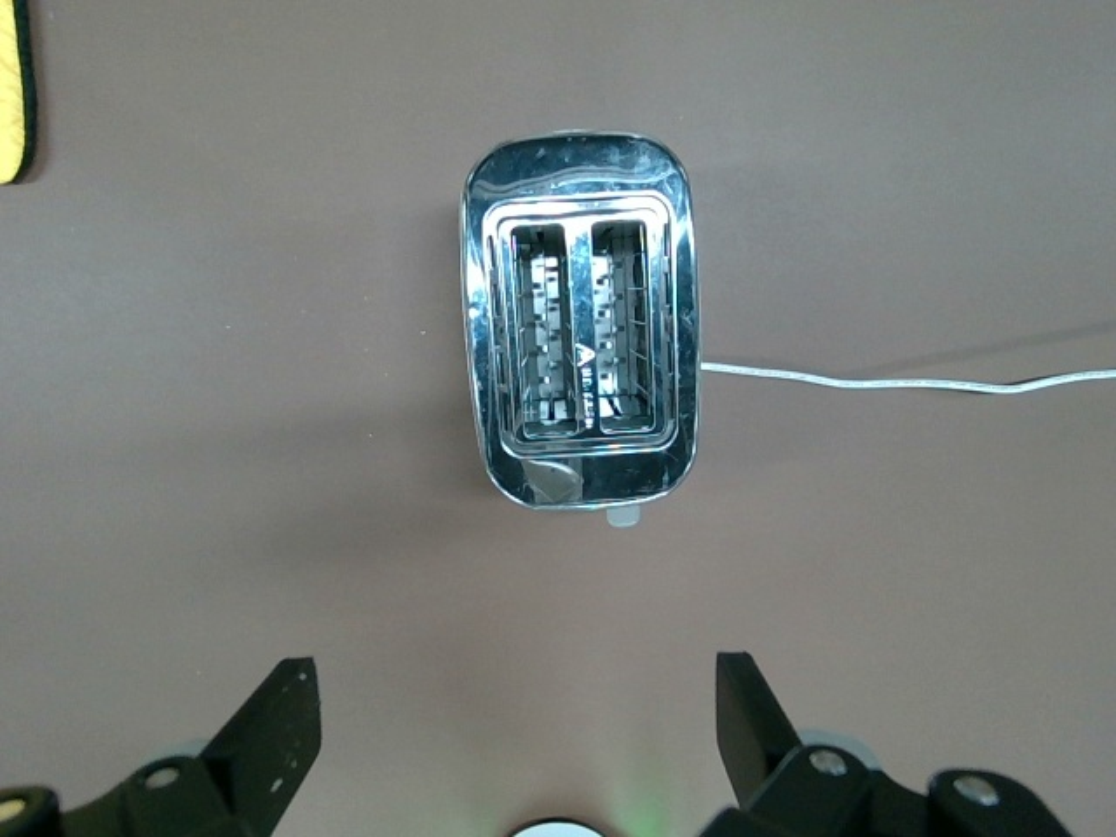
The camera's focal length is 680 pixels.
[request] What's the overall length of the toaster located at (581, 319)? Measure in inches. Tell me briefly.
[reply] The maximum extent of the toaster located at (581, 319) is roughly 9.7 inches.
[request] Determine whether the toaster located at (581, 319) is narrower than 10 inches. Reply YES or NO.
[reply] YES.
